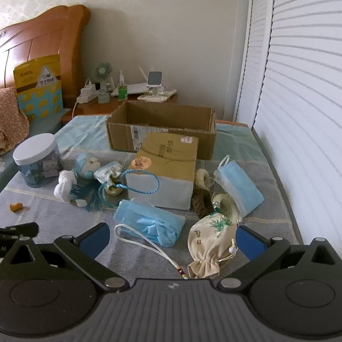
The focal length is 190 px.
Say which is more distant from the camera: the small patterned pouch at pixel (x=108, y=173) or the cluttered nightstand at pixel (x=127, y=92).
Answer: The farther one is the cluttered nightstand.
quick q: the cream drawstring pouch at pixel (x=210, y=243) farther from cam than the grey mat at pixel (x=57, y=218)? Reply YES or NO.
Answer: NO
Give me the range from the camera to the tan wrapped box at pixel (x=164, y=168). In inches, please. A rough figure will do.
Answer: That's 11in.
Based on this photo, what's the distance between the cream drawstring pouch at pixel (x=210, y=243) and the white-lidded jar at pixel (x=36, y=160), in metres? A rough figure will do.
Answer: Around 0.32m, point to point.
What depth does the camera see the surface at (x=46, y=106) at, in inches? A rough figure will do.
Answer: The surface at (x=46, y=106) sits about 32in away.
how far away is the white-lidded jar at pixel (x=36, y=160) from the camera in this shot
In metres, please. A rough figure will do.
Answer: Approximately 0.30m.
